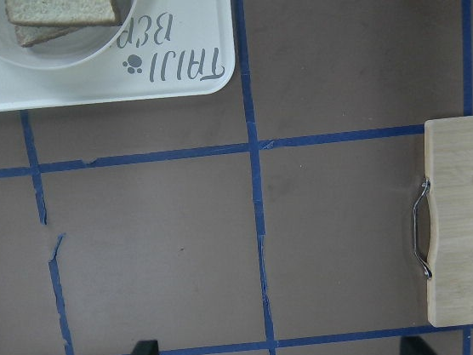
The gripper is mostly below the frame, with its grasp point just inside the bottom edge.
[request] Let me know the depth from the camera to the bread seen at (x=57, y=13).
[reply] The bread seen at (x=57, y=13) sits about 377 millimeters away.
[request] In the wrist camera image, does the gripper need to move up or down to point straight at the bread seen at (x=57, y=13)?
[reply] Up, in the camera frame.
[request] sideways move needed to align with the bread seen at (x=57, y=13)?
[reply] It comes to 195 millimeters left.
